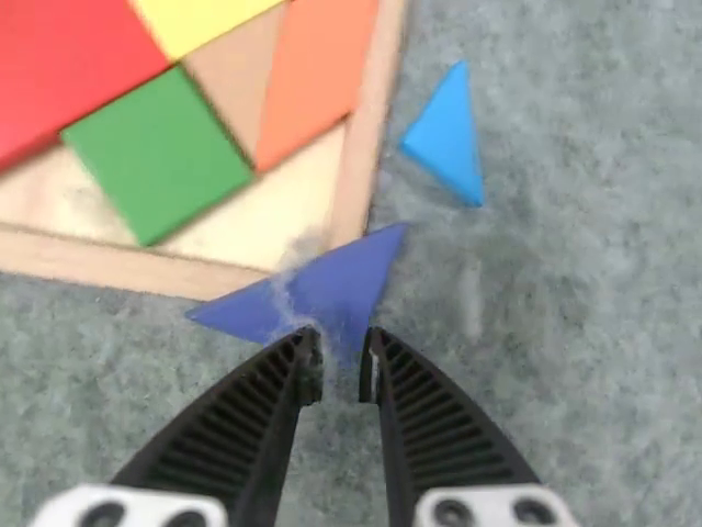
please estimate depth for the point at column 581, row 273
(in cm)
Estimated at 18.2 cm.
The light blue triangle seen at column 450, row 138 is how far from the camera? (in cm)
About 15.8 cm.
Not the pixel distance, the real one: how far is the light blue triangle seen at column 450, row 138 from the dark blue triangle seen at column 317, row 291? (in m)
Close to 0.065 m.
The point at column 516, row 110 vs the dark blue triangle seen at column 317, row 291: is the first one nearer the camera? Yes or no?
No.
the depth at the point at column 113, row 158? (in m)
The camera is 0.132 m from the point at column 113, row 158.
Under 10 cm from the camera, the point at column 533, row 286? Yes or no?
No.
